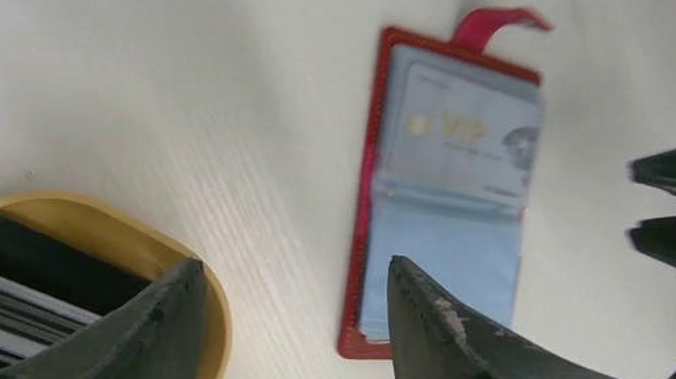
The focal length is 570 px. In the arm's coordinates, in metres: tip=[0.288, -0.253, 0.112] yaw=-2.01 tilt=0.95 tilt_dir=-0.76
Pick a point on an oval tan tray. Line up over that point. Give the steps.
Oval tan tray: pixel (125, 224)
Where the gripper would land: (200, 243)
Gap right in the picture ≈ -0.031 m
Gap up in the picture ≈ 0.009 m
Picture right, in the arm's axes = (cos(yaw), sin(yaw)) = (cos(-2.01), sin(-2.01)) = (-0.425, -0.905)
Picture up, in the arm's axes = (-sin(yaw), cos(yaw)) = (0.905, -0.425)
Move = gap right × picture right + gap up × picture up = -0.031 × (-0.425, -0.905) + 0.009 × (0.905, -0.425) = (0.021, 0.024) m
New position = tip + move = (0.288, -0.253) + (0.021, 0.024) = (0.309, -0.229) m
Length of the move = √(0.021² + 0.024²) = 0.032 m
Lined up to begin with (within 0.02 m)? 0.032 ≥ 0.02, so no
